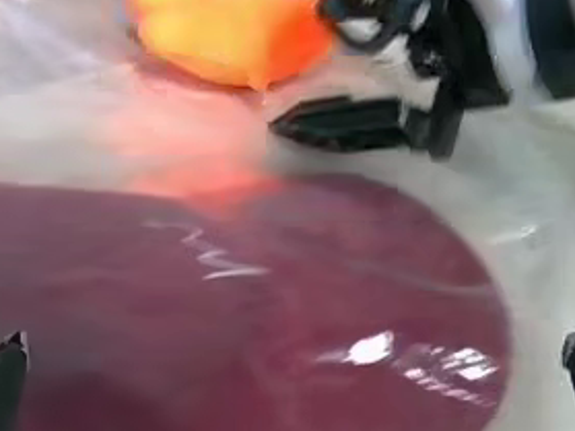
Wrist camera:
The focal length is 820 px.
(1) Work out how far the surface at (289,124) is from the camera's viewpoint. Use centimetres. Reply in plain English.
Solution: I'd estimate 36.4 cm.
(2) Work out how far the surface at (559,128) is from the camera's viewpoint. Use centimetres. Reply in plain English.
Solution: I'd estimate 40.2 cm.
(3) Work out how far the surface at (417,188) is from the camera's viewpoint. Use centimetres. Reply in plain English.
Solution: I'd estimate 35.3 cm.
